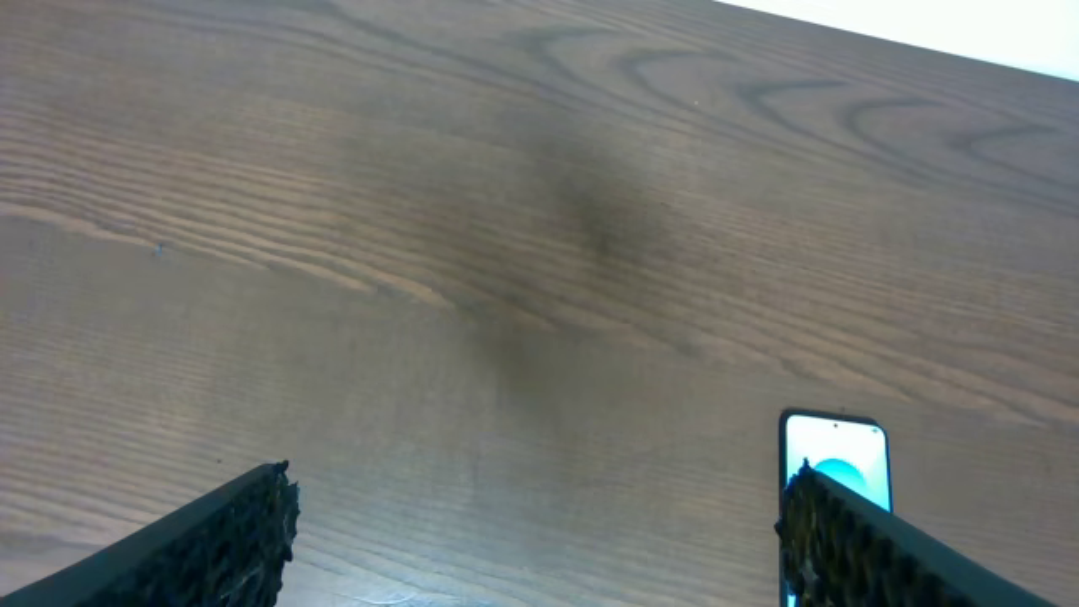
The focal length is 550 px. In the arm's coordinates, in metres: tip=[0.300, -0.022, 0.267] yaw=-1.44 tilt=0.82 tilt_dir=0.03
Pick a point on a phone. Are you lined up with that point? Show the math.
Phone: at (840, 440)
Where the gripper would land, going straight down: (492, 504)
Error right in the picture ~ 0.240 m
Error up in the picture ~ 0.044 m
Picture right, in the arm's axes = (cos(yaw), sin(yaw)) = (cos(-1.44), sin(-1.44)) = (0.130, -0.991)
Picture up, in the arm's axes = (-sin(yaw), cos(yaw)) = (0.991, 0.130)
Move = error right * picture right + error up * picture up = 0.240 * (0.130, -0.991) + 0.044 * (0.991, 0.130) = (0.075, -0.232) m
New position = tip + move = (0.300, -0.022) + (0.075, -0.232) = (0.375, -0.254) m
Length of the move = sqrt(0.075**2 + (-0.232)**2) = 0.244 m
Lined up (within 0.02 m)? 0.244 >= 0.02, so no
